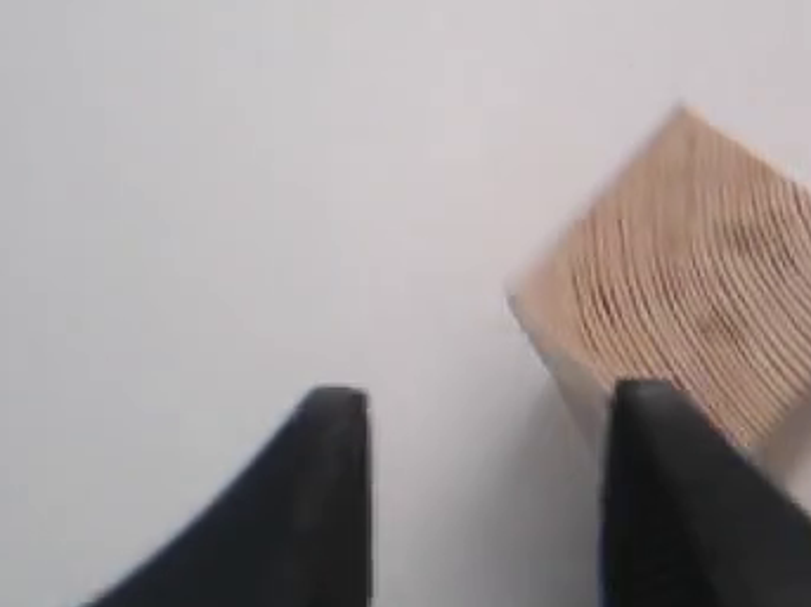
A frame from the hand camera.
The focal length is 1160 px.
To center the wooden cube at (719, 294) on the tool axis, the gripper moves 65 mm to the right and 63 mm down.
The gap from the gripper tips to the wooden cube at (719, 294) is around 211 mm.
